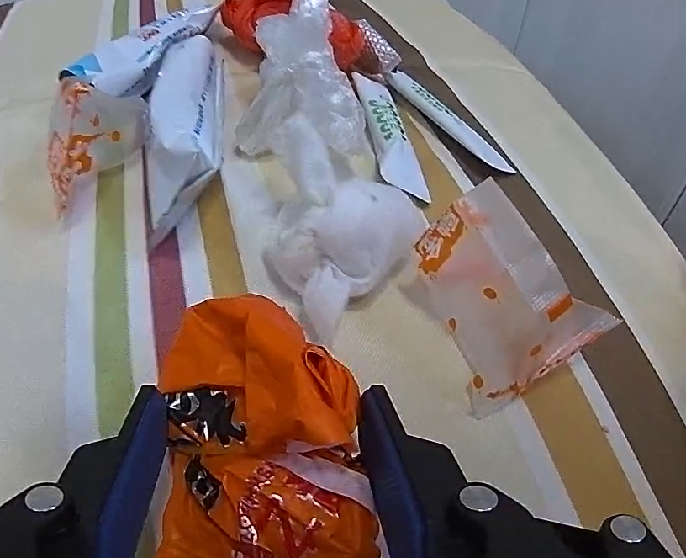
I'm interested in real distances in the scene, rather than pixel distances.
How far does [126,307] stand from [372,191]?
8.9 centimetres

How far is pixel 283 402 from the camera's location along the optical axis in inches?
4.07

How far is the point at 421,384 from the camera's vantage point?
158 mm

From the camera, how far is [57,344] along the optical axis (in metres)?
0.149

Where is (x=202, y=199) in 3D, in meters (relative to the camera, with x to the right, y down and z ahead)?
(-0.055, -0.031, 0.198)

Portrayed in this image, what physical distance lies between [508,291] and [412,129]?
129 mm

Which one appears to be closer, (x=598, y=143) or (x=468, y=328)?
(x=468, y=328)

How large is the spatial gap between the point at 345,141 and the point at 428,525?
14.6 centimetres

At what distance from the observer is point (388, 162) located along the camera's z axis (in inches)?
8.20

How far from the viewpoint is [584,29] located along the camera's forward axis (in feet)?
1.908

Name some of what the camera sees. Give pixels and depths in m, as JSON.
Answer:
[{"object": "orange bag", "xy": [263, 485], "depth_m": 0.098}]

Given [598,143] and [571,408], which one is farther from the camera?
[598,143]

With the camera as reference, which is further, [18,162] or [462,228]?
[18,162]

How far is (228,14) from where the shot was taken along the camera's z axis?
0.873 feet

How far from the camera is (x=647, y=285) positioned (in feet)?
0.652

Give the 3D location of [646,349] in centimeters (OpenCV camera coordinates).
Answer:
(12.0, 2.7, 17.7)

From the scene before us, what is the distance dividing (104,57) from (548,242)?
0.733 ft

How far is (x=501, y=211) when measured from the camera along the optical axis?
0.147 meters
